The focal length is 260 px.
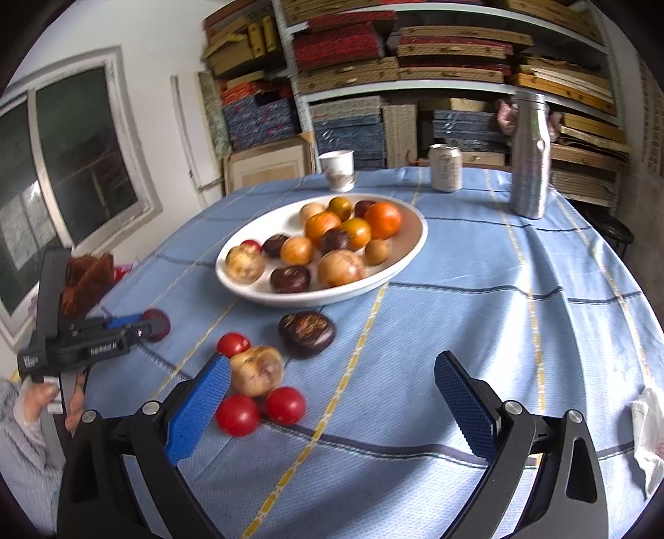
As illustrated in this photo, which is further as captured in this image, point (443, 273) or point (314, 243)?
point (314, 243)

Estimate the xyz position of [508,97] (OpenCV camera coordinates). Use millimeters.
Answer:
(888, -942, 803)

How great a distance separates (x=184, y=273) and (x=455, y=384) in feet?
1.338

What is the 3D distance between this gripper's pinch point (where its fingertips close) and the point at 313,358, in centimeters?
7.7

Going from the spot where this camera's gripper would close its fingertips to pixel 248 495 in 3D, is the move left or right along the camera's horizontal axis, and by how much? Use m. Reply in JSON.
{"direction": "left", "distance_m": 0.054}

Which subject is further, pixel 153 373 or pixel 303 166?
pixel 303 166

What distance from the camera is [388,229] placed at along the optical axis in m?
0.297

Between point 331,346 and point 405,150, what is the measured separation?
4.282 feet

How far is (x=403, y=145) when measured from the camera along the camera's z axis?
3.874 ft

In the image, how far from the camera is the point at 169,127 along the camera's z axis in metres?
1.069

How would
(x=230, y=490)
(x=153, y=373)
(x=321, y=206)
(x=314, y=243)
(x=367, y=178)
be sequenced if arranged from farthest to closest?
1. (x=367, y=178)
2. (x=321, y=206)
3. (x=314, y=243)
4. (x=153, y=373)
5. (x=230, y=490)

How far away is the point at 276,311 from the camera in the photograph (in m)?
0.254

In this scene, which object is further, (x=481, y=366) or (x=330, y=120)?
(x=330, y=120)

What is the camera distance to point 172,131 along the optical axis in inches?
43.21

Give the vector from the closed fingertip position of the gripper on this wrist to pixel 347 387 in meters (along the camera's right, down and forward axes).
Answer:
(0.009, 0.039, 0.045)

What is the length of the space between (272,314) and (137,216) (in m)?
1.424

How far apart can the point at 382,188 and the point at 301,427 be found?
0.478 m

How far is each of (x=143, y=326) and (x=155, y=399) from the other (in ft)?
0.244

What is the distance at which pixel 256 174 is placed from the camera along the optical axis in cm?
140.3

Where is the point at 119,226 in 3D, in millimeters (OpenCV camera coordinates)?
(-1175, -311, 1008)

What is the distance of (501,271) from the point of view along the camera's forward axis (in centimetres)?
23.7

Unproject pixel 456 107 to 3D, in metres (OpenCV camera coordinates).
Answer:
(0.608, -0.870, 0.940)

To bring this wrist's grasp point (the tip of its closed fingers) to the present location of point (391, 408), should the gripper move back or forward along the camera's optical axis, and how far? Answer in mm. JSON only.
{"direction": "forward", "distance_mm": 24}

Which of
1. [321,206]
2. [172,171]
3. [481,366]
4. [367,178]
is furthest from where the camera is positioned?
[172,171]

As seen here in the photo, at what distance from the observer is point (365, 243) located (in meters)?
0.287

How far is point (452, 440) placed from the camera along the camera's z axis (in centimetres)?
11.7

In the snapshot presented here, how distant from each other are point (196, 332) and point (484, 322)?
0.937 feet
